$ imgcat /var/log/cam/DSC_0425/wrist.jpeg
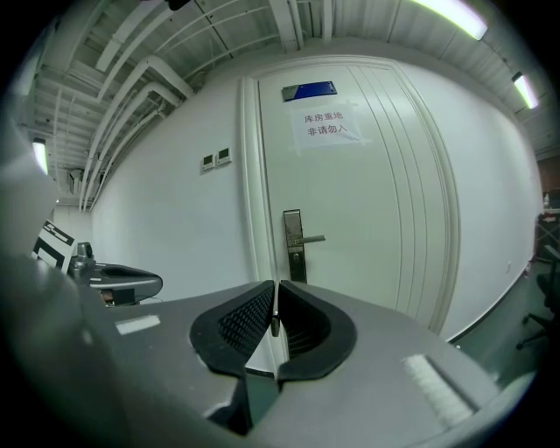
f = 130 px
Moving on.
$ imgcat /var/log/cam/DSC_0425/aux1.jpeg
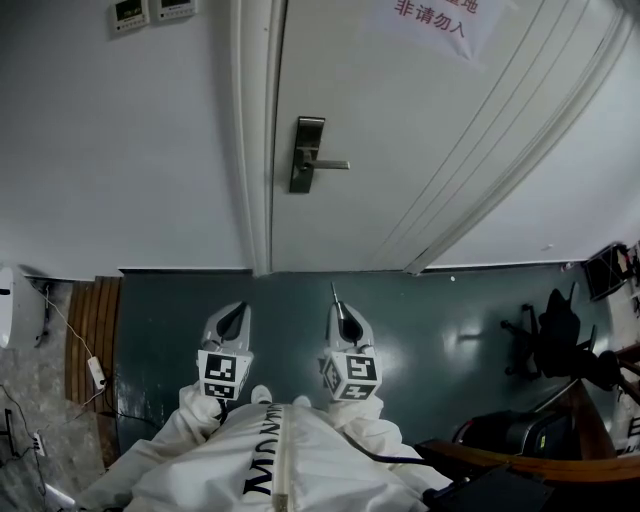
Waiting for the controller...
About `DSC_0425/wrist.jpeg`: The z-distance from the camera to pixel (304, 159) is 53.1 cm.
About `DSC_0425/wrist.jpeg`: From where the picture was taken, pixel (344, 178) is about 49.5 cm away.
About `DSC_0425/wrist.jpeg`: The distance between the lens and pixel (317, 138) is 51.6 cm.
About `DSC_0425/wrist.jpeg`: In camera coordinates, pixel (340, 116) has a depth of 48.7 cm.
